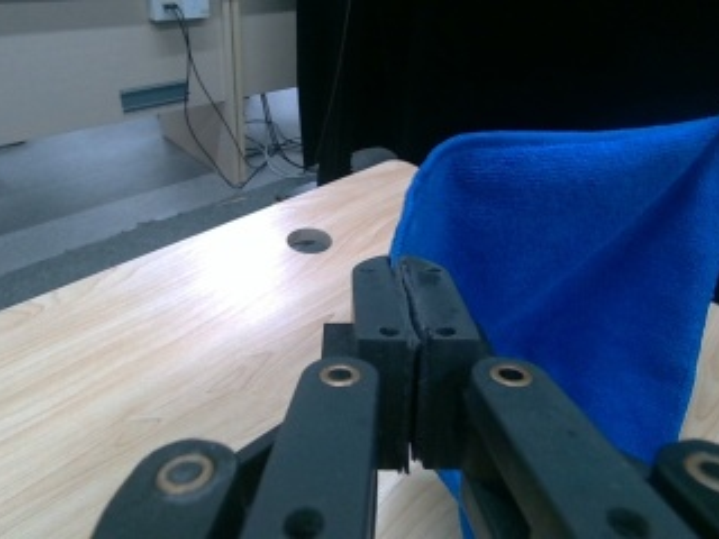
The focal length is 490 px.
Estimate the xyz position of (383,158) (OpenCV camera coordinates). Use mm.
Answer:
(84, -407, 1787)

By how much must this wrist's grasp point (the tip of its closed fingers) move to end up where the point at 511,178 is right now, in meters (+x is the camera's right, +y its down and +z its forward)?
(0.050, -0.042, 0.071)

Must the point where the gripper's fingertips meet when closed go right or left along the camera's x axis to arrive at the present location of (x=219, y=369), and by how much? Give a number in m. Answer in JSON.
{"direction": "left", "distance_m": 0.118}

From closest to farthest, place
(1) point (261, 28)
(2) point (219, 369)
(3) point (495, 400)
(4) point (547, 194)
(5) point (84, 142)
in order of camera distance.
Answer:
(3) point (495, 400) < (4) point (547, 194) < (2) point (219, 369) < (1) point (261, 28) < (5) point (84, 142)

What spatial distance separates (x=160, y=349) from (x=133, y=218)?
4.385 feet

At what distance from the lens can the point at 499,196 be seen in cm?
18.7

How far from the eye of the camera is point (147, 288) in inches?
17.64

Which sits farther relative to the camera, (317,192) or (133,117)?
(133,117)

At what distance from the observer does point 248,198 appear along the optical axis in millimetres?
1752

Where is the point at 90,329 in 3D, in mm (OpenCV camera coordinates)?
(-225, 50, 401)

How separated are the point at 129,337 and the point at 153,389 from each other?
0.204 feet

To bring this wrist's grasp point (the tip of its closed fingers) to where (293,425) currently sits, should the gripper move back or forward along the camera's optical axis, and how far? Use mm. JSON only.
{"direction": "back", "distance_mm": 53}

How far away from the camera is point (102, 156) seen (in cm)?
188.9

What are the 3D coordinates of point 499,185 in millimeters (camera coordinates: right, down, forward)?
(53, -32, 185)

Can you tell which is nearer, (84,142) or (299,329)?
(299,329)

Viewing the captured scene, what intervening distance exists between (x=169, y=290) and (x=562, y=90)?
1.10 meters

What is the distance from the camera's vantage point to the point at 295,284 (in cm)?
47.5

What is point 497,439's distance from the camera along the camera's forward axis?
0.06 metres

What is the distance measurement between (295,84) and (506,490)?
1.89 meters

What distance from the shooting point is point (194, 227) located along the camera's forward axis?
157.8 centimetres

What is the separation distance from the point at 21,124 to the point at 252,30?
0.74 meters

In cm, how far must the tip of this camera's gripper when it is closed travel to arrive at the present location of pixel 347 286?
36.8

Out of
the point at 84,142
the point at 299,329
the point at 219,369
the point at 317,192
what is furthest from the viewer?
the point at 84,142

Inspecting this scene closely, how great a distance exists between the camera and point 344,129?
1.63 meters

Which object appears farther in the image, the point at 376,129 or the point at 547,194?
the point at 376,129

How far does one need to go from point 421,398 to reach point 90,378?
14.07 inches

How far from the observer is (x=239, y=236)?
20.90 inches
